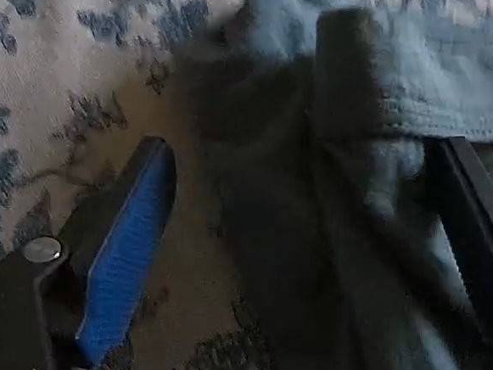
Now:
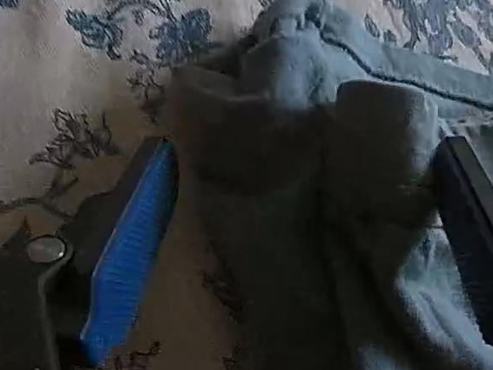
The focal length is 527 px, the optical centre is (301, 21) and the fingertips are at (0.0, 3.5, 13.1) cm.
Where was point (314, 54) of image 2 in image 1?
[293, 13]
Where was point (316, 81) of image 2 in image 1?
[296, 36]
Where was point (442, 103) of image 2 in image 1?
[435, 55]
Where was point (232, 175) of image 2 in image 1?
[231, 133]
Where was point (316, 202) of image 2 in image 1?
[311, 151]
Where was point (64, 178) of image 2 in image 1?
[80, 151]
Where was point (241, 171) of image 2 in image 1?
[239, 129]
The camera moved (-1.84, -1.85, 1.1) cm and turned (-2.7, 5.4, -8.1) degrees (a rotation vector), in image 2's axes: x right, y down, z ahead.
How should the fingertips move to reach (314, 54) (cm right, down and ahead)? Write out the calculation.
Same point in image 1: (293, 13)
Lens distortion: small
Corrected for the turn = (293, 13) rotated by (2.7, -5.4, 8.1) degrees = (246, -17)
Parallax in y = -17 − 54 = -71 px
Pixels from centre = -17 − 21 = -38 px
Depth = (focal length × move down − pixels from centre × move ahead) ÷ parallax = (527 × (-1.85) − (-38) × 1.1) ÷ (-71) = (-974.95 − (-41.8)) ÷ (-71) = -933.15 ÷ (-71) = 13.1 cm
Right of the camera = (x − centre x) × depth ÷ focal length = (314 − 301) × 13.1 ÷ 527 = 0.3 cm
Down from the camera = (y − centre y) × depth ÷ focal length = (54 − 21) × 13.1 ÷ 527 = 0.8 cm
From the fingertips = (right, down, depth) − fingertips = (0.3, 0.8, 13.1) − (0.0, 3.5, 13.1) = (0.3, -2.7, 0.0) cm
Between the fingers? no
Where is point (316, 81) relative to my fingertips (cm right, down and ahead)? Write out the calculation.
Same point in image 1: (296, 36)
Lens distortion: small
Corrected for the turn = (296, 36) rotated by (2.7, -5.4, 8.1) degrees = (246, 7)
Parallax in y = 7 − 81 = -74 px
Pixels from centre = 7 − 21 = -14 px
Depth = (focal length × move down − pixels from centre × move ahead) ÷ parallax = (527 × (-1.85) − (-14) × 1.1) ÷ (-74) = (-974.95 − (-15.4)) ÷ (-74) = -959.55 ÷ (-74) = 13.0 cm
Right of the camera = (x − centre x) × depth ÷ focal length = (316 − 301) × 13.0 ÷ 527 = 0.4 cm
Down from the camera = (y − centre y) × depth ÷ focal length = (81 − 21) × 13.0 ÷ 527 = 1.5 cm
From the fingertips = (right, down, depth) − fingertips = (0.4, 1.5, 13.0) − (0.0, 3.5, 13.1) = (0.4, -2.0, -0.1) cm
Between the fingers? no
